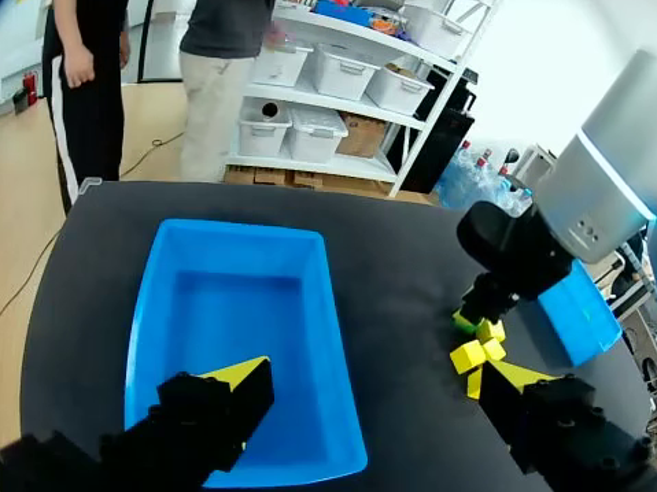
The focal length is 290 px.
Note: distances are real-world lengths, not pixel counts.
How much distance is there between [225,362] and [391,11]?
1.651 meters

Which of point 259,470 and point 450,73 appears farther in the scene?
point 450,73

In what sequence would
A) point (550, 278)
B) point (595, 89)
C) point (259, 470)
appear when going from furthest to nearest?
point (595, 89) > point (550, 278) > point (259, 470)

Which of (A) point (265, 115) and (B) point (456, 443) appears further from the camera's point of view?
(A) point (265, 115)

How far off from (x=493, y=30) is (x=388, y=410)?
245.0 cm

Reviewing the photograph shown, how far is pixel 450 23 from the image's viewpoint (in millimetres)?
1010

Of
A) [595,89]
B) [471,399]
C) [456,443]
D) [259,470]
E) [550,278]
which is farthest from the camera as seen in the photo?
[595,89]

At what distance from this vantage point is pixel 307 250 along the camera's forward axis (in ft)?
1.003

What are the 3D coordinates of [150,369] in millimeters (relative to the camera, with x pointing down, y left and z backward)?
(99, 155, -194)

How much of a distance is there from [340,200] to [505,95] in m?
2.352

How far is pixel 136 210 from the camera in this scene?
1.112ft

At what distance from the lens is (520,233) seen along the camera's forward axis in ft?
0.765

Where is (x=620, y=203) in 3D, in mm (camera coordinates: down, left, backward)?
(-34, -202, -123)

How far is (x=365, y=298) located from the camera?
1.152 feet

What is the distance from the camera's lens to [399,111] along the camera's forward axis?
1.426 metres

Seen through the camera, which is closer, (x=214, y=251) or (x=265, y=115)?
(x=214, y=251)

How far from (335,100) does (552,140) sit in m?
2.485

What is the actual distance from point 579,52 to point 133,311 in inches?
131.84

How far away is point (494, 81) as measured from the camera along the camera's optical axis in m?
1.783

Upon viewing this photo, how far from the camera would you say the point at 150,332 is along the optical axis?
20.6 centimetres

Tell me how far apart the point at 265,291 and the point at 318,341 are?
0.308 feet

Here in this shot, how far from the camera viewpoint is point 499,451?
23.4 cm

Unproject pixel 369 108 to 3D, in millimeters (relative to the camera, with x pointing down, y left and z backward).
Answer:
(-712, -191, -1369)
